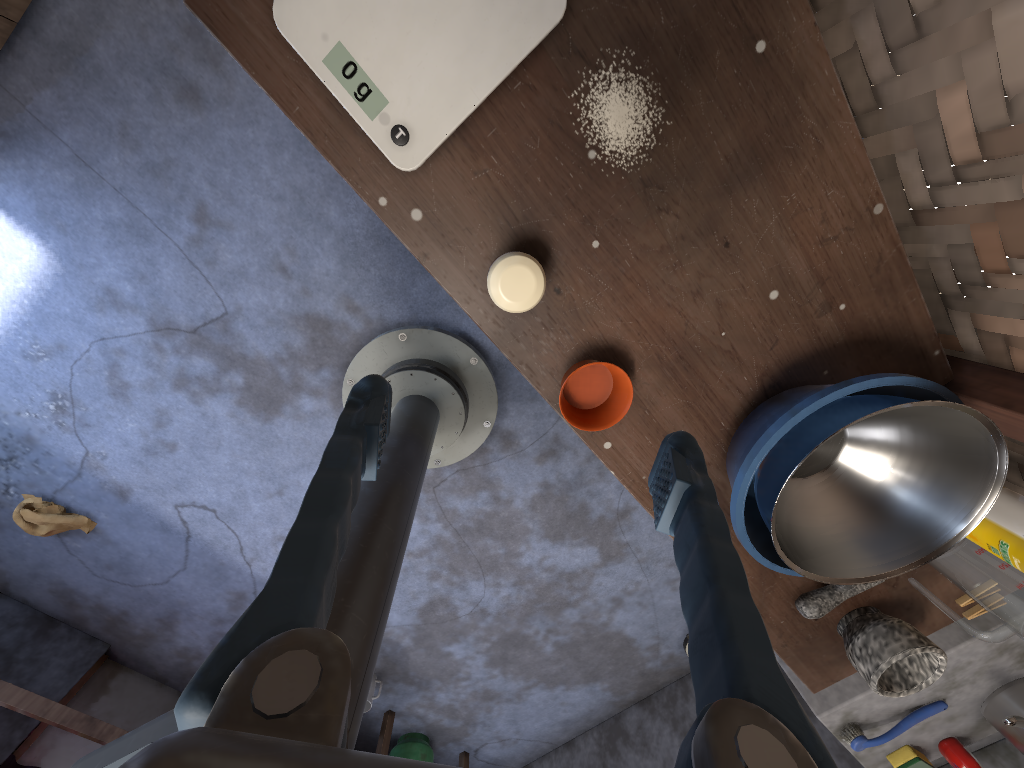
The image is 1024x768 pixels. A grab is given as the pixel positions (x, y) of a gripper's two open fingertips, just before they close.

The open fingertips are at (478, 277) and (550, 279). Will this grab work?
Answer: Yes

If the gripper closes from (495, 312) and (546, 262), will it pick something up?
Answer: Yes

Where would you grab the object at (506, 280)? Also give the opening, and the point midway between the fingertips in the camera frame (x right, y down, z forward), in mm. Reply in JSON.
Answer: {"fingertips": [[485, 304], [544, 256]], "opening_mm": 82, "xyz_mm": [2, -114, 403]}

